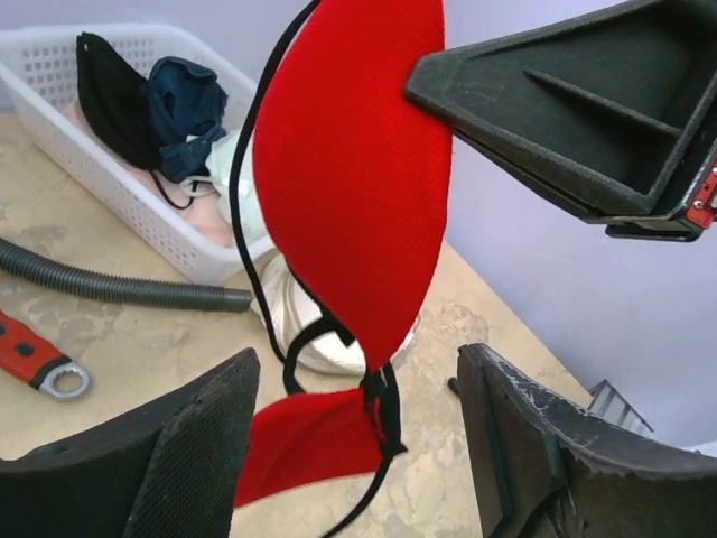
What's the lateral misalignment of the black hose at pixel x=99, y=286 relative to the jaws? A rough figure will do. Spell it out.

Left twenty-six centimetres.

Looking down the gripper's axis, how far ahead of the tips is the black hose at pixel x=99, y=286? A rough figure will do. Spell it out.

Twenty-one centimetres.

